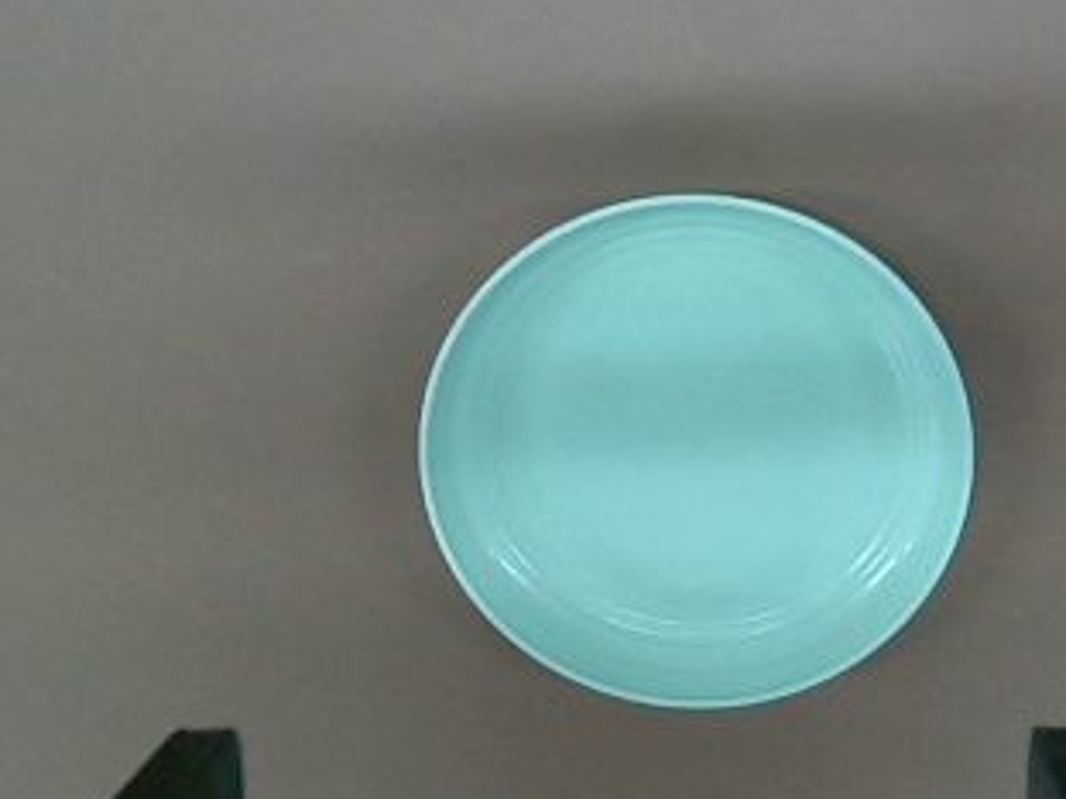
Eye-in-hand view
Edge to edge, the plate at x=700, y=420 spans 7.7 in.
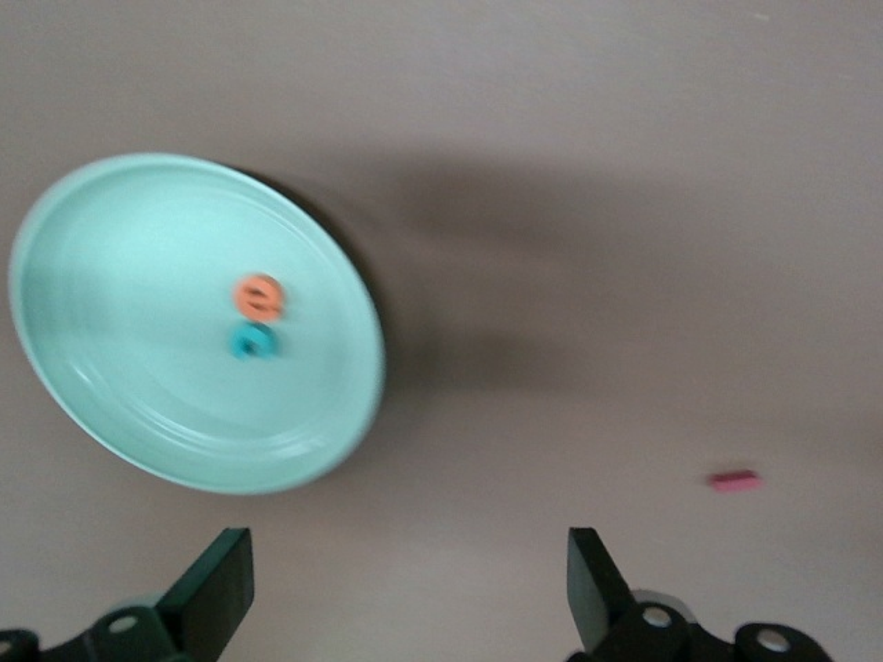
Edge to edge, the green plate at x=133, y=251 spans 7.8 in.
